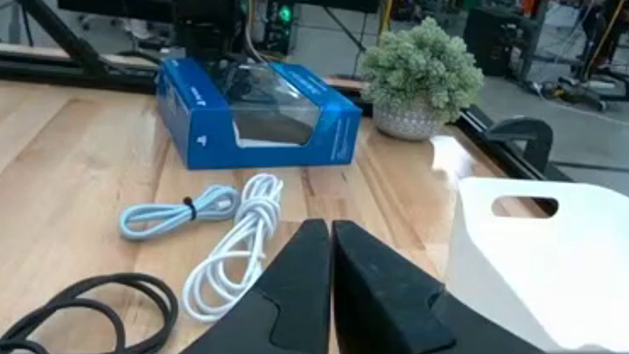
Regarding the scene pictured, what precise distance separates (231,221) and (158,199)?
0.225 ft

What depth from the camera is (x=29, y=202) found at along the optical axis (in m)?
0.436

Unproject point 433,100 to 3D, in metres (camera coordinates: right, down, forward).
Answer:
(0.136, -0.089, 0.645)

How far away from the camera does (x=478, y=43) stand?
4.928 metres

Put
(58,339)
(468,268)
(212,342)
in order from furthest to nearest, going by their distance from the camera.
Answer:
1. (468,268)
2. (58,339)
3. (212,342)

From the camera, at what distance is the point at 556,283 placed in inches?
15.05

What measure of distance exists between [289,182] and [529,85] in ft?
14.947

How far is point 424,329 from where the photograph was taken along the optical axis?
6.7 cm

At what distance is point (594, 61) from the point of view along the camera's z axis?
4.656 metres

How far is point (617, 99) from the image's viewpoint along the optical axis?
4.532m

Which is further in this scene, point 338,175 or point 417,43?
point 417,43

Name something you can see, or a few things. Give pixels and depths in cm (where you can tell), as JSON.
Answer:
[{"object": "small green plant", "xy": [424, 75], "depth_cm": 64.1}, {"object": "white cable", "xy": [253, 217]}]

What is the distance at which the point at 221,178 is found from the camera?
531 millimetres

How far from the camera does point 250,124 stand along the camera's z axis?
550 mm

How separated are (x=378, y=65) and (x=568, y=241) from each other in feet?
1.109

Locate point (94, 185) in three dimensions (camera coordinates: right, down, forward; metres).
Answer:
(-0.194, 0.007, 0.476)

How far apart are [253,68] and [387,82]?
161 mm

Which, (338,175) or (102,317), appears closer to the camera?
(102,317)
